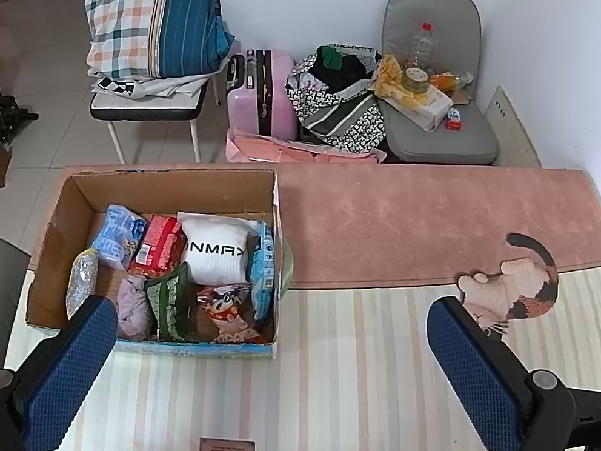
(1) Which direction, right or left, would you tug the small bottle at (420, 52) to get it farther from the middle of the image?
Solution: Right
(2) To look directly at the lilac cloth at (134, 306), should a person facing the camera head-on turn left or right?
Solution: Right
